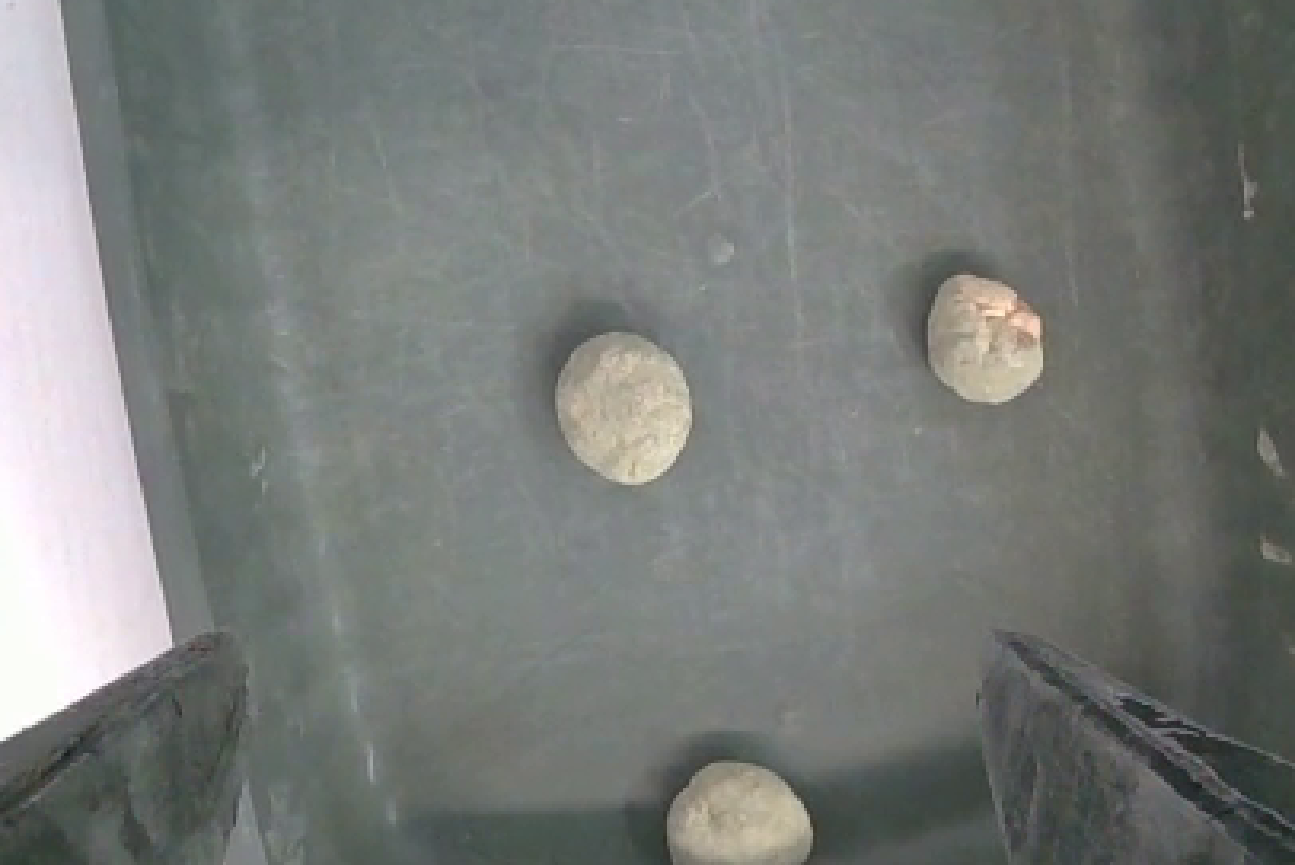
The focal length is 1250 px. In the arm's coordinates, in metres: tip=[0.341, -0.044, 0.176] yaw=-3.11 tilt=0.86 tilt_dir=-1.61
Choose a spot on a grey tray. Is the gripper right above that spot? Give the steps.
Grey tray: at (716, 62)
Going straight down, the gripper lands at: (569, 571)
Error right in the image ≈ 0.037 m
Error up in the image ≈ 0.126 m
Image right, in the arm's axes = (cos(yaw), sin(yaw)) = (cos(-3.11), sin(-3.11)) = (-1.000, -0.032)
Image up, in the arm's axes = (-sin(yaw), cos(yaw)) = (0.032, -1.000)
Move = error right · image right + error up · image up = 0.037 · (-1.000, -0.032) + 0.126 · (0.032, -1.000) = (-0.033, -0.127) m
New position = tip + move = (0.341, -0.044) + (-0.033, -0.127) = (0.308, -0.171) m
Length of the move = √((-0.033)² + (-0.127)²) = 0.131 m
Lined up (within 0.02 m)? 0.131 ≥ 0.02, so no
